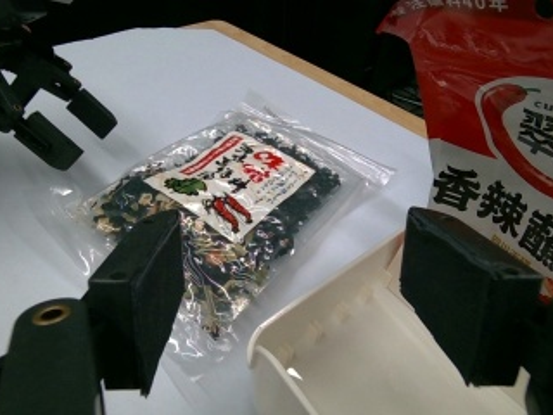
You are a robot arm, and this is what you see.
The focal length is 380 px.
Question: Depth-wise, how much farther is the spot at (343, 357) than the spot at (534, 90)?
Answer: 7.4 centimeters

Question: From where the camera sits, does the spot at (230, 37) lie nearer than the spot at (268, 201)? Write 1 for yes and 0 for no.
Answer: 0

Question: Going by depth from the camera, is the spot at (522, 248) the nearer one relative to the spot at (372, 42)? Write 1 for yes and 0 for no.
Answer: 1

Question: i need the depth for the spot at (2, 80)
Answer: 24.0 centimeters

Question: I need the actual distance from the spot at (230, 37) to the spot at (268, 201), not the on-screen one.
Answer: 44.6 centimeters

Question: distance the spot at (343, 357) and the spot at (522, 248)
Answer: 12.3 centimeters

